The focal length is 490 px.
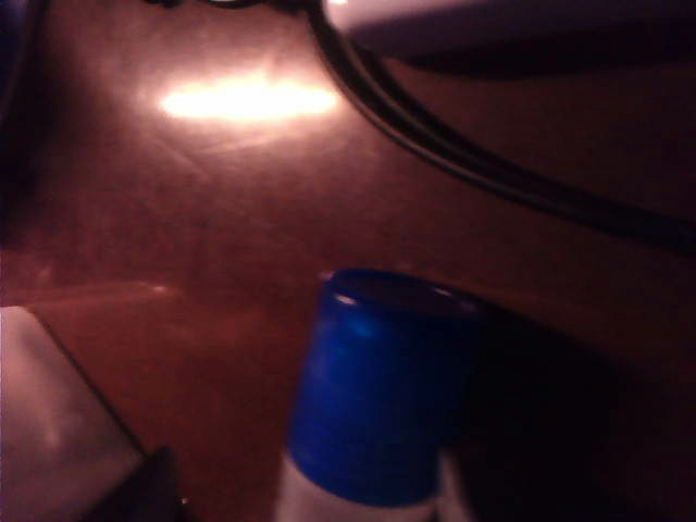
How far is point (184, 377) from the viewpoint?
187 mm

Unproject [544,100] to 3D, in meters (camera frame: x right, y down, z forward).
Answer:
(0.043, -0.036, 0.111)

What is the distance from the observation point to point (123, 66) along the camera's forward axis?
198mm

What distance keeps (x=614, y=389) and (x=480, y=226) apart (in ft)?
0.15

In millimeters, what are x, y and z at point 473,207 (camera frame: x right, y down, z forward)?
(30, -13, 123)

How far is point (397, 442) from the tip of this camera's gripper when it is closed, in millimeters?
17

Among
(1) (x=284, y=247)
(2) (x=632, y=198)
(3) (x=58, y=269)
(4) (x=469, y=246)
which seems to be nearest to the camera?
(2) (x=632, y=198)

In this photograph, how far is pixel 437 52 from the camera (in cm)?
12.4

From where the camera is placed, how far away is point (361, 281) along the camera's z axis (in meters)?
0.11

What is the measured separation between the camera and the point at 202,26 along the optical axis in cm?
17.3

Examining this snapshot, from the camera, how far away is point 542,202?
112mm

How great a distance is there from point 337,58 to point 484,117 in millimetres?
46

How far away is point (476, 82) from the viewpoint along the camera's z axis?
12.0 cm

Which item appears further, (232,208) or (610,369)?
(232,208)

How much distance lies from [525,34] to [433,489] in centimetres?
9.9

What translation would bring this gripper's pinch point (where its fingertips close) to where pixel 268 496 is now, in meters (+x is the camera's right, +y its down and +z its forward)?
(-0.020, 0.042, 0.071)

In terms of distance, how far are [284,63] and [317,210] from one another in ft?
0.15

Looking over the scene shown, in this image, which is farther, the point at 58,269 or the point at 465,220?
the point at 58,269

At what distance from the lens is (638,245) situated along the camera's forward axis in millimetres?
104

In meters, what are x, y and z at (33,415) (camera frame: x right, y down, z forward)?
(-0.125, 0.061, 0.192)

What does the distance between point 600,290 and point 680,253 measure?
0.66 inches

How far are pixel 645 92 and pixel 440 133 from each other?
44mm

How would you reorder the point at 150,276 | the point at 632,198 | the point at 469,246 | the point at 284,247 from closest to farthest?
the point at 632,198
the point at 469,246
the point at 284,247
the point at 150,276

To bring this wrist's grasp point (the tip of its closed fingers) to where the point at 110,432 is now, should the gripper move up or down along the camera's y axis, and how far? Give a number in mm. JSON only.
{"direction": "down", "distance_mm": 33}

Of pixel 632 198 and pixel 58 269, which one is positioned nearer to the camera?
pixel 632 198

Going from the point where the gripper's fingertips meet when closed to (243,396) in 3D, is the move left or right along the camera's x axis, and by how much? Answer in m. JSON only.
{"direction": "left", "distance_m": 0.029}

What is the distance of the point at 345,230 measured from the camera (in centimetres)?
14.4
